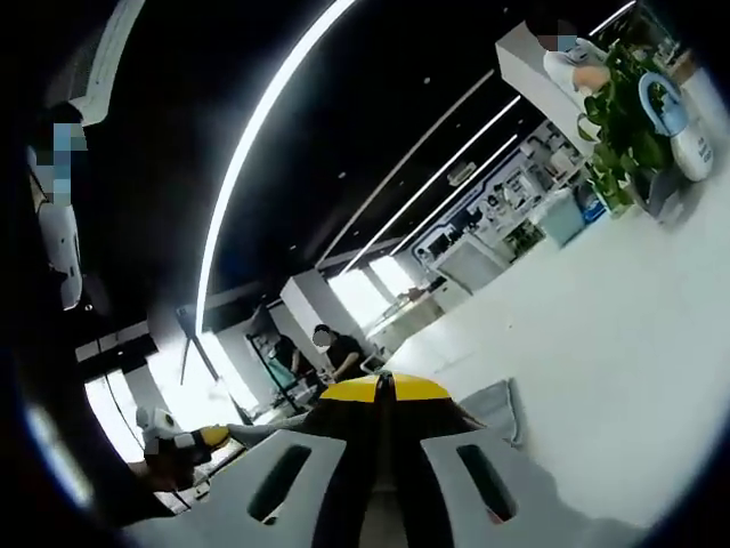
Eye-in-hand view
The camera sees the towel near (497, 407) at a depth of 0.27 m.
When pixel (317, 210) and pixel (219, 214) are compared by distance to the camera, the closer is pixel (219, 214).
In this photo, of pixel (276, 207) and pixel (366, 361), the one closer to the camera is pixel (366, 361).
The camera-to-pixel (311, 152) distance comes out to 2.51 m.
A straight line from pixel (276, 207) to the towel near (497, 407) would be 3.17 m long.
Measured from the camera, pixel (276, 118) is 1.82 m away.
